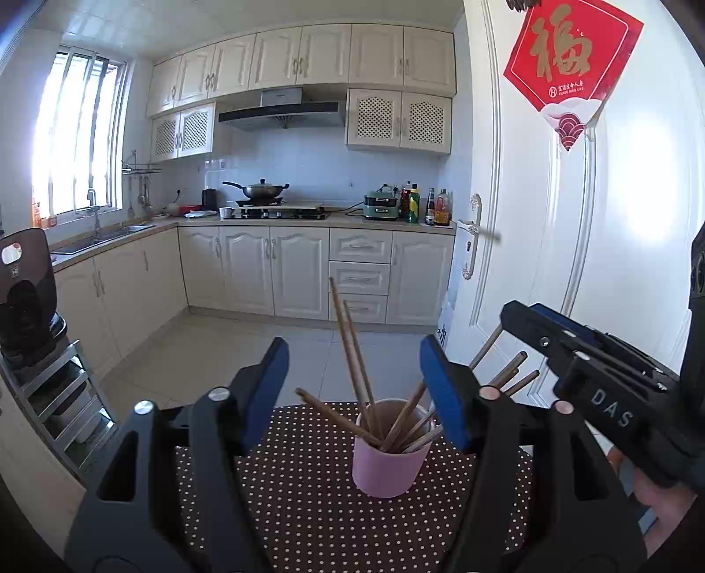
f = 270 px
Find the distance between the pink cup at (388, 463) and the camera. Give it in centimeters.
20.3
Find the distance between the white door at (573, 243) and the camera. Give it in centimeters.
34.7
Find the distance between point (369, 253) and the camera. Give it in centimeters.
170.3
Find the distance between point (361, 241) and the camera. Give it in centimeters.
168.2
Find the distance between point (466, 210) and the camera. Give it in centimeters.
146.2
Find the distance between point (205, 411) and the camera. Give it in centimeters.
6.6
